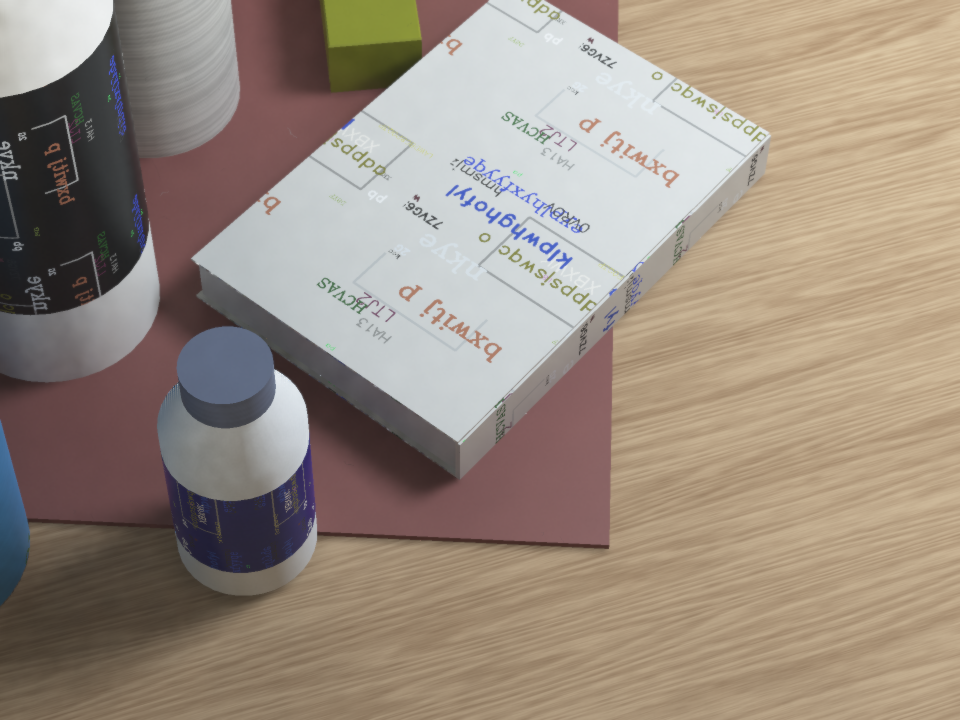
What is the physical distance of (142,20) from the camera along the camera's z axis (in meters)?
0.84

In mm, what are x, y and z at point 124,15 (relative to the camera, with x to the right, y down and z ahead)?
(-129, -125, 842)

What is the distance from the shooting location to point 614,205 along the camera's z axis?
0.86 m

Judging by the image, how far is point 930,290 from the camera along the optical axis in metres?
0.87

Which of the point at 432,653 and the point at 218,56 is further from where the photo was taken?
the point at 218,56

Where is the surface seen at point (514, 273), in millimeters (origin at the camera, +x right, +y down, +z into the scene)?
(13, -31, 844)

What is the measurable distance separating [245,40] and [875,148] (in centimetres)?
25.6

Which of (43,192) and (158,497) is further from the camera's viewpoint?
(158,497)

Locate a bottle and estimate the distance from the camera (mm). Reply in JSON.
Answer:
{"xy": [237, 465], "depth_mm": 731}

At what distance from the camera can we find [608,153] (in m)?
0.88

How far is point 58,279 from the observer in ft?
2.61

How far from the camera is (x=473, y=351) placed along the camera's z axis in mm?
823

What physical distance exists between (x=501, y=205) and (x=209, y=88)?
0.12 metres

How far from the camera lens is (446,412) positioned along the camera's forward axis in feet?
2.65

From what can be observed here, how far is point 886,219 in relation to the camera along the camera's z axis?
35.20 inches

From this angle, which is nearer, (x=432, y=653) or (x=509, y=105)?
(x=432, y=653)

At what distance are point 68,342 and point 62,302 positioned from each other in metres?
0.02

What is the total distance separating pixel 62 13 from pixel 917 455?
338 mm
